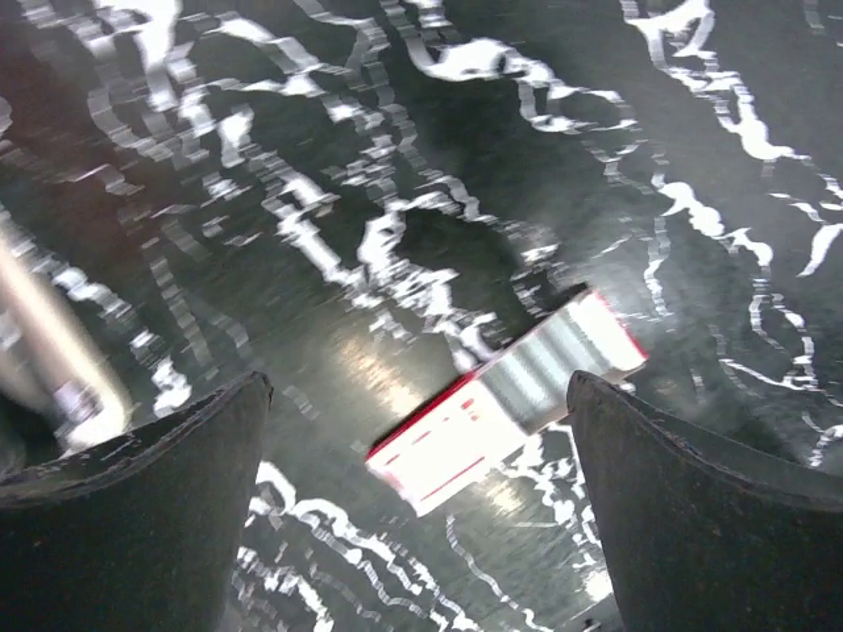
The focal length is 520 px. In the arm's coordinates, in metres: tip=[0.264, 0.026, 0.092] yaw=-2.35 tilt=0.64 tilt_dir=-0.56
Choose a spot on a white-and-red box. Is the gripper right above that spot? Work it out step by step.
White-and-red box: pixel (507, 402)
Spot straight below the gripper: (452, 318)
Gap right in the image ≈ 0.026 m
Gap up in the image ≈ -0.036 m
Image right, in the arm's axes = (cos(yaw), sin(yaw)) = (cos(-2.35), sin(-2.35)) = (-0.703, -0.711)
Image up, in the arm's axes = (-sin(yaw), cos(yaw)) = (0.711, -0.703)
Move = gap right · image right + gap up · image up = 0.026 · (-0.703, -0.711) + (-0.036) · (0.711, -0.703) = (-0.044, 0.007) m
Goal = tip + move = (0.264, 0.026) + (-0.044, 0.007) = (0.220, 0.033) m
Distance to move = √((-0.044)² + 0.007²) = 0.045 m
Lined up (within 0.02 m)? 0.045 ≥ 0.02, so no
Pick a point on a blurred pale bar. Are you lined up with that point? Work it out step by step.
Blurred pale bar: pixel (38, 336)
Spot straight below the gripper: (452, 318)
Gap right in the image ≈ -0.210 m
Gap up in the image ≈ -0.014 m
Image right, in the arm's axes = (cos(yaw), sin(yaw)) = (cos(-2.35), sin(-2.35)) = (-0.703, -0.711)
Image up, in the arm's axes = (-sin(yaw), cos(yaw)) = (0.711, -0.703)
Move = gap right · image right + gap up · image up = -0.210 · (-0.703, -0.711) + (-0.014) · (0.711, -0.703) = (0.138, 0.159) m
Goal = tip + move = (0.264, 0.026) + (0.138, 0.159) = (0.402, 0.185) m
Distance to move = √(0.138² + 0.159²) = 0.211 m
Lined up (within 0.02 m)? 0.211 ≥ 0.02, so no
